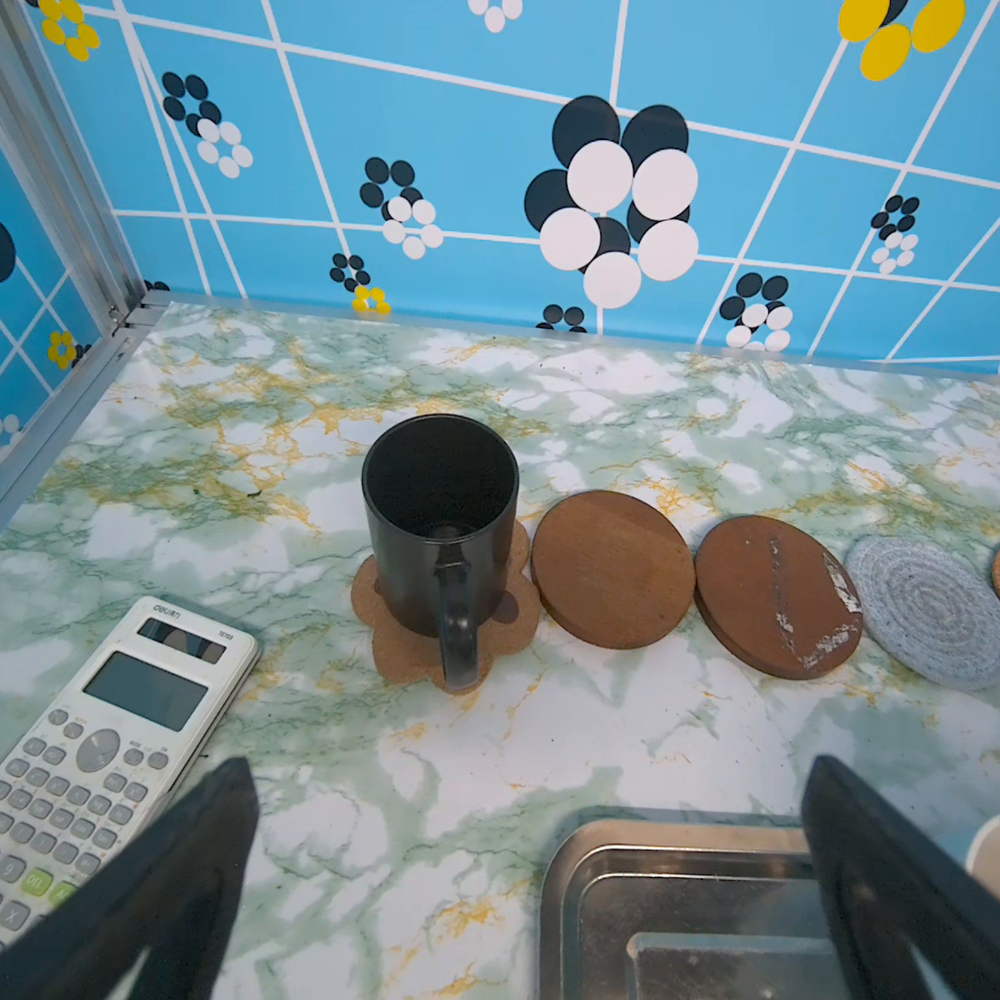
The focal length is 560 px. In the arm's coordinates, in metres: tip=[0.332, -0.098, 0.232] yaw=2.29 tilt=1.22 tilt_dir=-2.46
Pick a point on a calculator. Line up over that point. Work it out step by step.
Calculator: at (88, 776)
Going straight down, the gripper lands at: (472, 940)
Gap right in the picture ≈ -0.187 m
Gap up in the picture ≈ 0.056 m
Picture right, in the arm's axes = (cos(yaw), sin(yaw)) = (cos(2.29), sin(2.29)) = (-0.659, 0.752)
Picture up, in the arm's axes = (-sin(yaw), cos(yaw)) = (-0.752, -0.659)
Move = gap right × picture right + gap up × picture up = -0.187 × (-0.659, 0.752) + 0.056 × (-0.752, -0.659) = (0.081, -0.178) m
Goal = tip + move = (0.332, -0.098) + (0.081, -0.178) = (0.413, -0.276) m
Length of the move = √(0.081² + (-0.178)²) = 0.196 m
Lined up before the move (within 0.02 m)? 0.196 ≥ 0.02, so no
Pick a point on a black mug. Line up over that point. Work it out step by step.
Black mug: at (438, 477)
Going straight down, the gripper lands at: (472, 940)
Gap right in the picture ≈ -0.034 m
Gap up in the picture ≈ 0.199 m
Picture right, in the arm's axes = (cos(yaw), sin(yaw)) = (cos(2.29), sin(2.29)) = (-0.659, 0.752)
Picture up, in the arm's axes = (-sin(yaw), cos(yaw)) = (-0.752, -0.659)
Move = gap right × picture right + gap up × picture up = -0.034 × (-0.659, 0.752) + 0.199 × (-0.752, -0.659) = (-0.127, -0.157) m
Goal = tip + move = (0.332, -0.098) + (-0.127, -0.157) = (0.205, -0.255) m
Length of the move = √((-0.127)² + (-0.157)²) = 0.202 m
Lined up before the move (within 0.02 m)? 0.202 ≥ 0.02, so no
